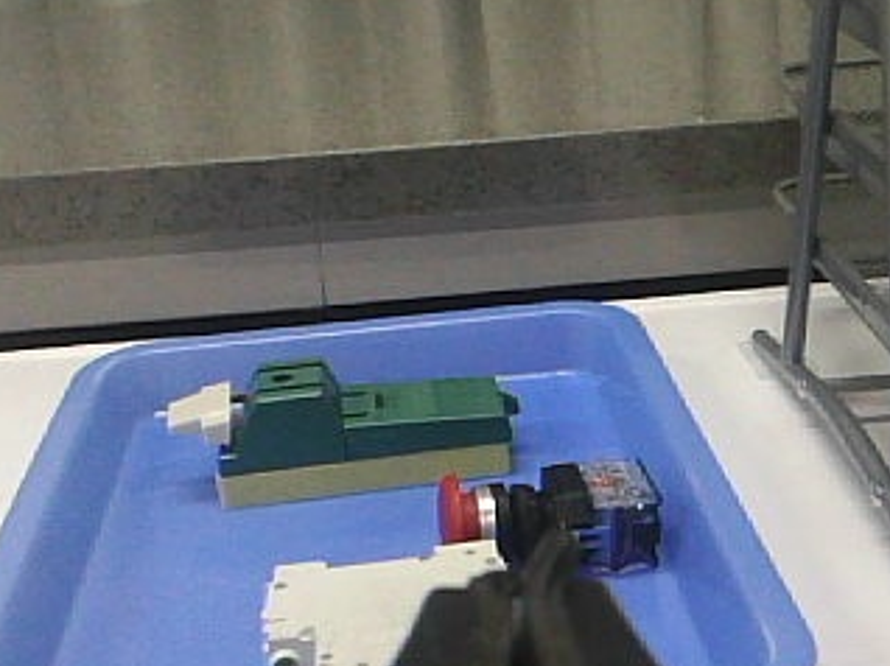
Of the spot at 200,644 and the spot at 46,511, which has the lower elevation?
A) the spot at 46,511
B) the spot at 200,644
B
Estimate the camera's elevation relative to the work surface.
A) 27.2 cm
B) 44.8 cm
A
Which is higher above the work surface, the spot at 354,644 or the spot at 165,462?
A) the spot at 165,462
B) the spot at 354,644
B
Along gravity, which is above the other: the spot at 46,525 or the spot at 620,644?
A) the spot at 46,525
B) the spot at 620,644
B
